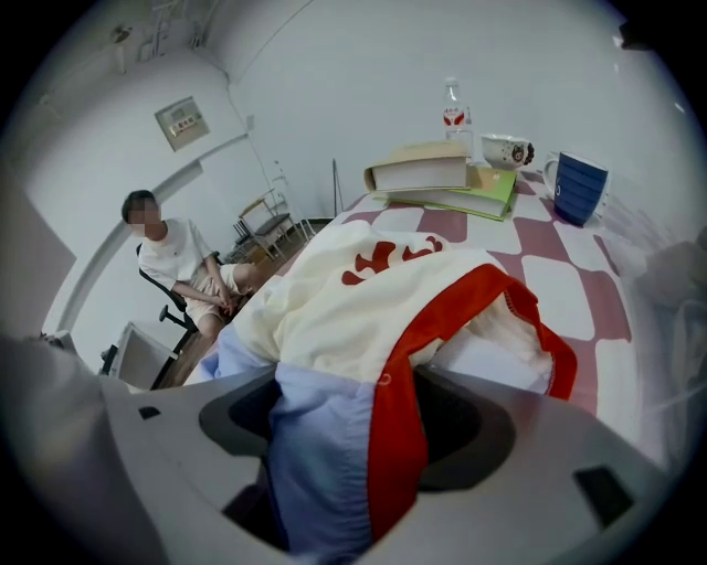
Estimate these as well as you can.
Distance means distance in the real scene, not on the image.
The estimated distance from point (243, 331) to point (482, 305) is 6.2 inches.
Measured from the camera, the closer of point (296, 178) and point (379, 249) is point (379, 249).
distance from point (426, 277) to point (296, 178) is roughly 84.0 inches
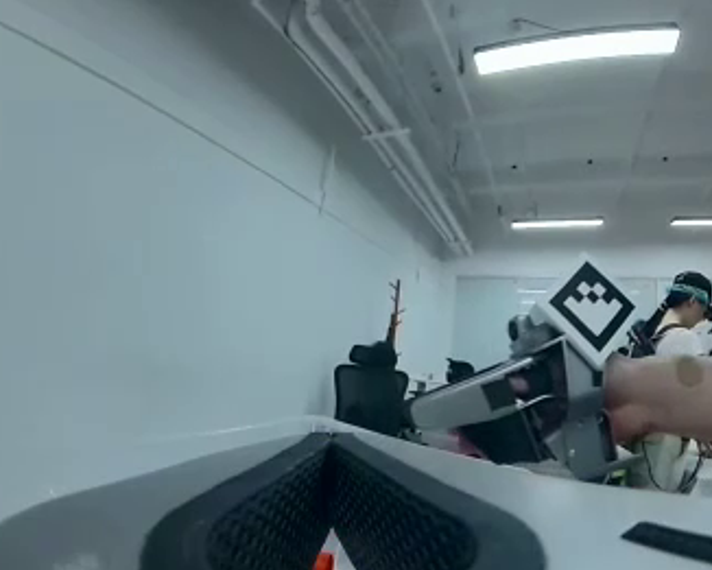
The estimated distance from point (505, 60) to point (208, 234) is 76.0 inches.
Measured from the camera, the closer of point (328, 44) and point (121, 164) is point (121, 164).
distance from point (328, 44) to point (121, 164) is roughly 49.6 inches
